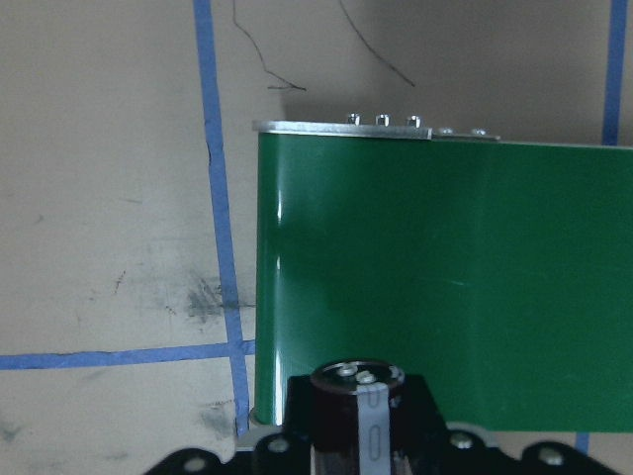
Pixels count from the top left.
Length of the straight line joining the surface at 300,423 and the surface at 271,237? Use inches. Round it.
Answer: Roughly 4 inches in a straight line.
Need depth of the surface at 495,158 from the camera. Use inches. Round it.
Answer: It's 9 inches away.
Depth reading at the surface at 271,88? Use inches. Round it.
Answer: The camera is 11 inches from the surface at 271,88.
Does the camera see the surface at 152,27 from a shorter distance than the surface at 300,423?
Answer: No
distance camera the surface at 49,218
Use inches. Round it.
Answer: Close to 11 inches.
